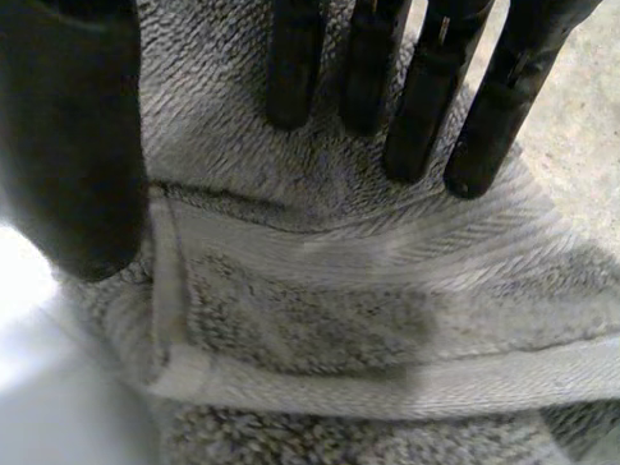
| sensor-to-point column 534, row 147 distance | 22.3 in |
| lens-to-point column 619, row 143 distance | 21.0 in |
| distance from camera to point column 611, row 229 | 21.7 in |
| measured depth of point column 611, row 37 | 20.4 in |
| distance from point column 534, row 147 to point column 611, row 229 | 4.8 in |
